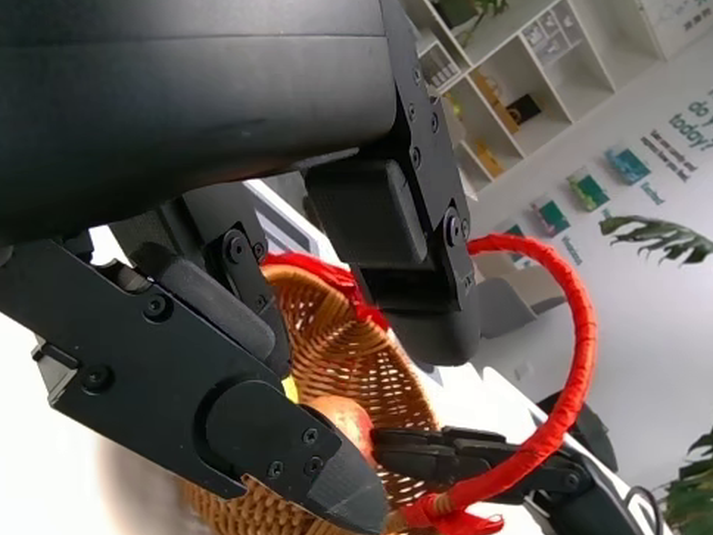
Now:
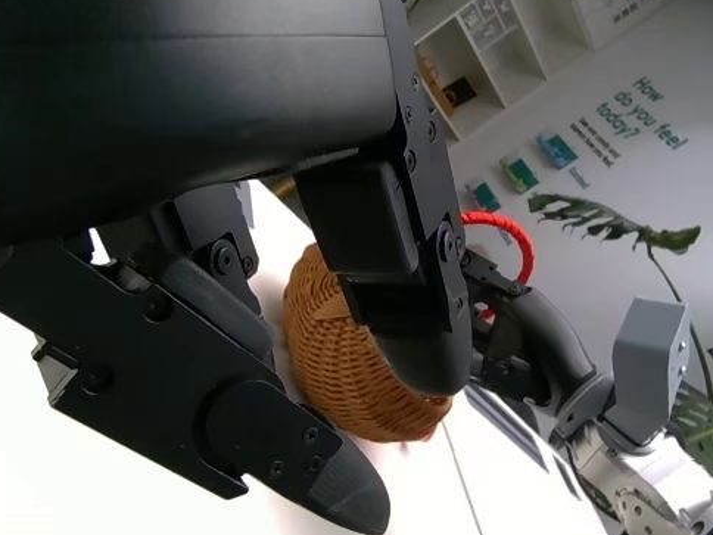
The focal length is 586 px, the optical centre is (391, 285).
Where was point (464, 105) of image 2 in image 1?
[528, 122]
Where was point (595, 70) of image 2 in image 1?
[667, 80]
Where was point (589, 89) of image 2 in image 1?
[661, 100]
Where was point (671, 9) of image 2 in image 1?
out of view
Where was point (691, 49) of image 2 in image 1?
out of view
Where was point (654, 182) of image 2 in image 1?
out of view
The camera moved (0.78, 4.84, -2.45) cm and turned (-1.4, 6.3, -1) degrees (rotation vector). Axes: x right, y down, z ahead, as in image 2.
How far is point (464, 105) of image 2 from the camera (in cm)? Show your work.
Same point in image 1: (528, 122)
Lens distortion: small
Without the rotation = (528, 122) rotated by (1.4, -6.3, 1) degrees = (465, 112)
Shift in y = 112 - 105 = 7 px, too small to triangulate
Depth by eye ≈ 367.9 cm
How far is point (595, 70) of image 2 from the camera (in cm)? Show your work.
Same point in image 1: (667, 80)
Lens distortion: small
Without the rotation = (667, 80) rotated by (1.4, -6.3, 1) degrees = (597, 77)
Shift in y = 77 - 70 = 7 px, too small to triangulate
Depth by eye ≈ 333.4 cm
